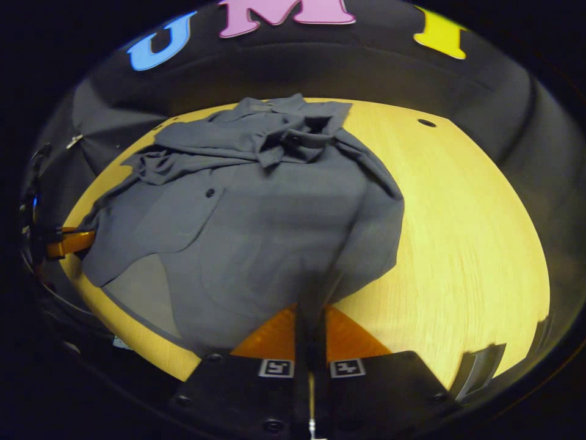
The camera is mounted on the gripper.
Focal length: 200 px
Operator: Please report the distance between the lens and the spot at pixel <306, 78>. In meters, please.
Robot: 0.436 m.
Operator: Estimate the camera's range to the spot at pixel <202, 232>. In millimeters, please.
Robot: Approximately 189 mm.
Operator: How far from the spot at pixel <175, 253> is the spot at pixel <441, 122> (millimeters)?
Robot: I get 700 mm.
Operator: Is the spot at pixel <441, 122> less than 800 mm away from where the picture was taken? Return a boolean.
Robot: true
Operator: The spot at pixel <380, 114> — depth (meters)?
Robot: About 0.402 m.
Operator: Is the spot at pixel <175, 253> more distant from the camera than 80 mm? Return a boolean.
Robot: true
